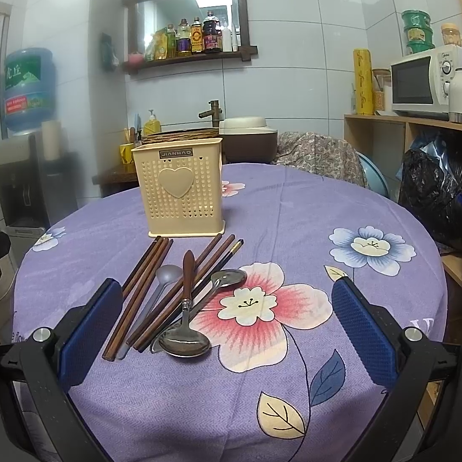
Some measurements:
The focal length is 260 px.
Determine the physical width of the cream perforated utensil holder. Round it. 13 centimetres
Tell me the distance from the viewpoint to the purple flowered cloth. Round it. 16 centimetres
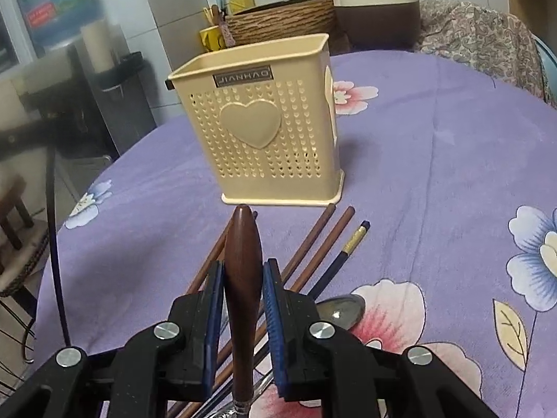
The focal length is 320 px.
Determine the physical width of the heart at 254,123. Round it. 5 centimetres
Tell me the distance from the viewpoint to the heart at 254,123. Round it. 28 centimetres
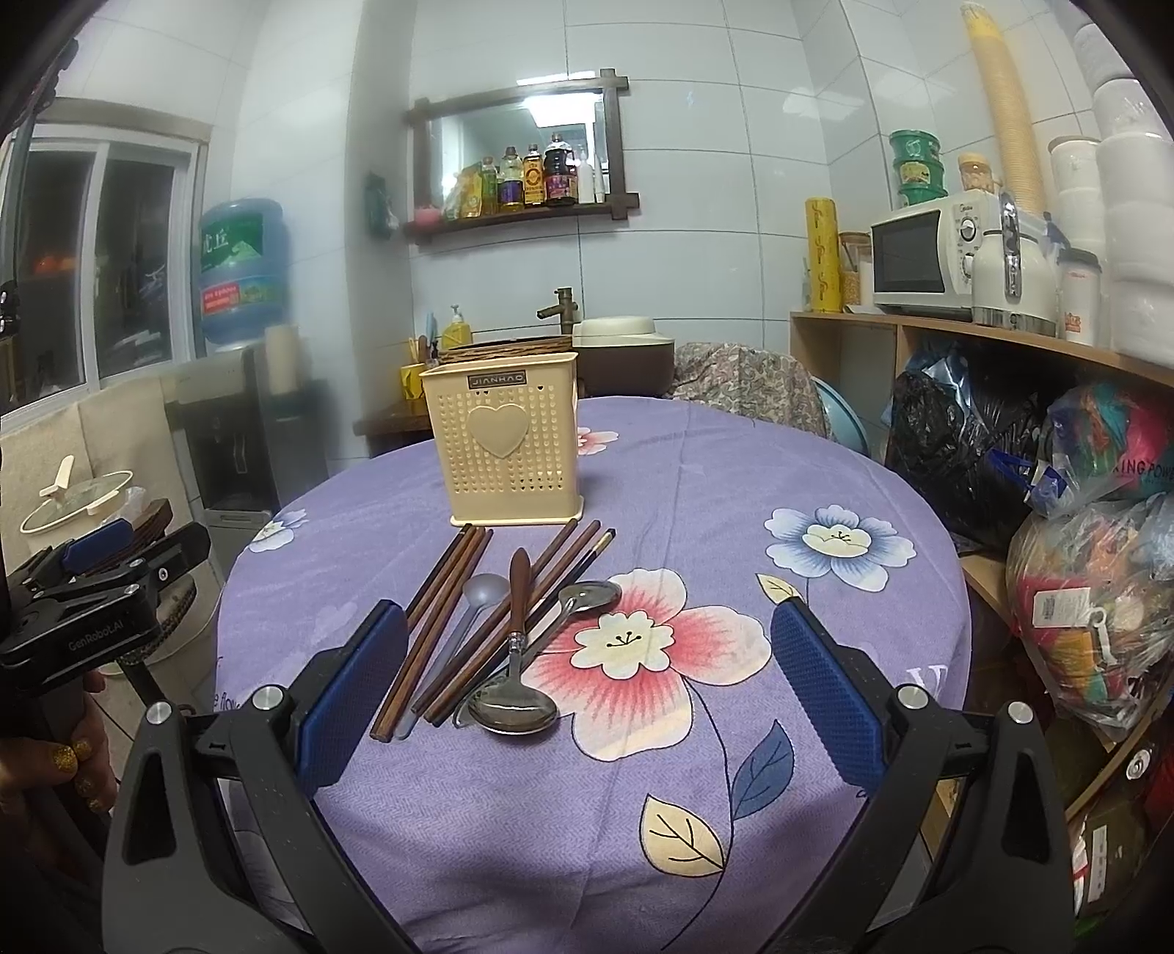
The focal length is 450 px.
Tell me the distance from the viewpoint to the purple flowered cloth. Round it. 15 centimetres
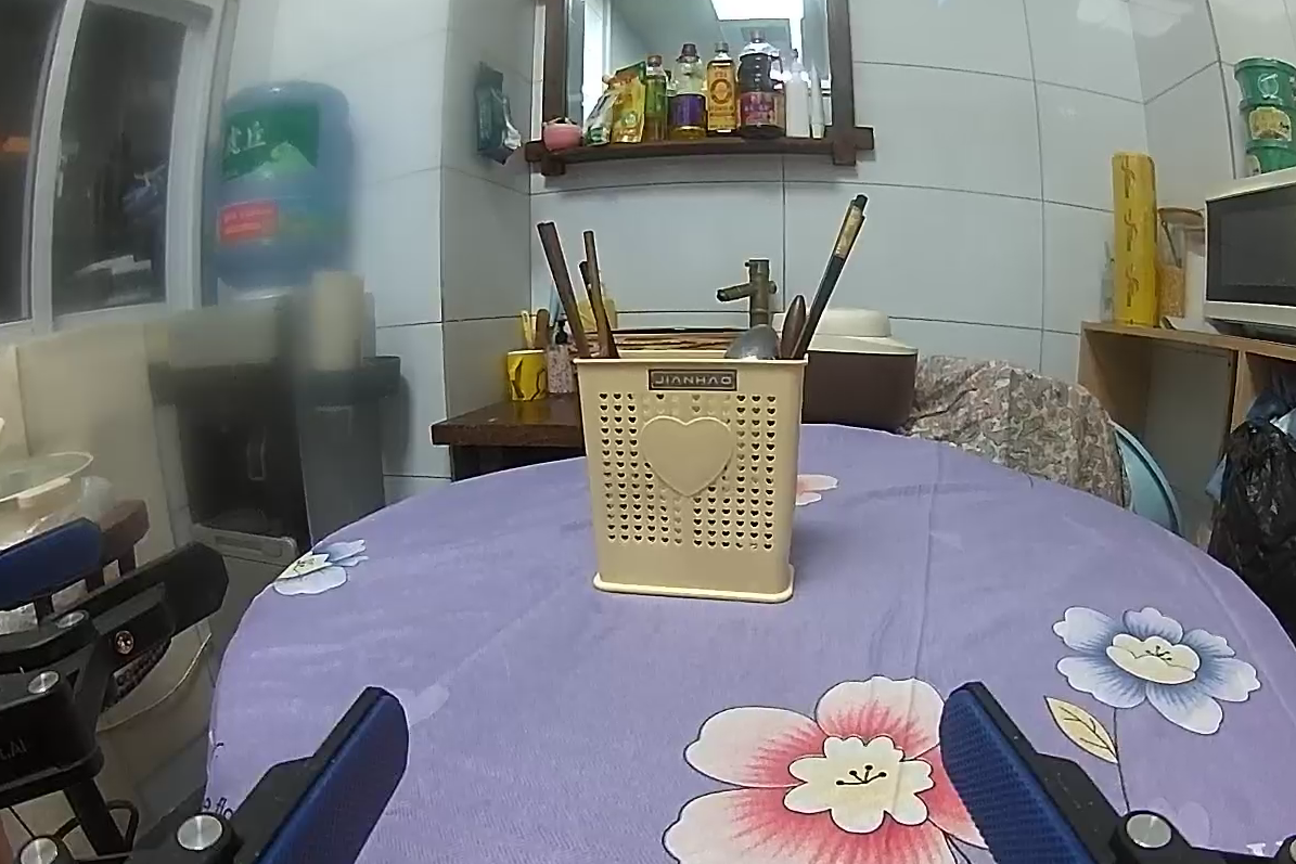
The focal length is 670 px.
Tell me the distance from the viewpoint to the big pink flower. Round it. 24 centimetres
